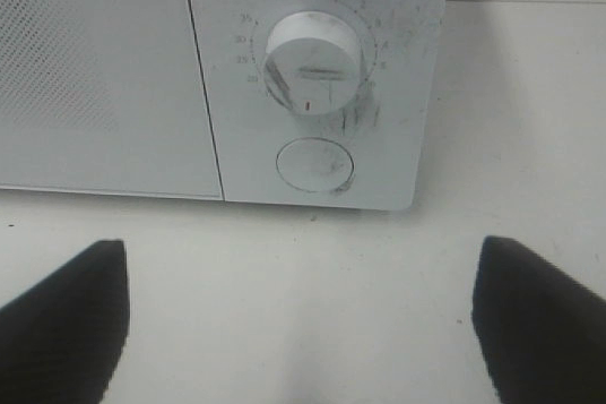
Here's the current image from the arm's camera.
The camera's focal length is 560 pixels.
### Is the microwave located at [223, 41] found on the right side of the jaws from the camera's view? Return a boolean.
False

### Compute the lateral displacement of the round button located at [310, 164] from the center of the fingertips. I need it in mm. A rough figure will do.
Right 7 mm.

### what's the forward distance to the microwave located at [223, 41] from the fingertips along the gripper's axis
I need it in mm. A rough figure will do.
119 mm.

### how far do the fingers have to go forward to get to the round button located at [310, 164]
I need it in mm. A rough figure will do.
138 mm.

